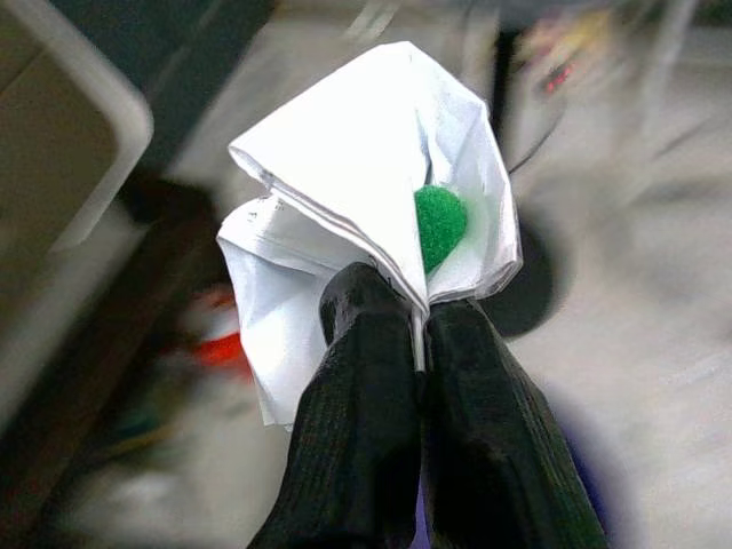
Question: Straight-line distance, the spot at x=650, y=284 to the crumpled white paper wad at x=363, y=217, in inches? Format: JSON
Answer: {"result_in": 36.5}

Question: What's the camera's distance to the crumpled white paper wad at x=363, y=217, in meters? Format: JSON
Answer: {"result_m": 0.084}

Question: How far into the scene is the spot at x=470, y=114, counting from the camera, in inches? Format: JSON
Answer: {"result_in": 4.3}

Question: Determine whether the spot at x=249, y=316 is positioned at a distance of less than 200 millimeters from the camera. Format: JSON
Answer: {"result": true}

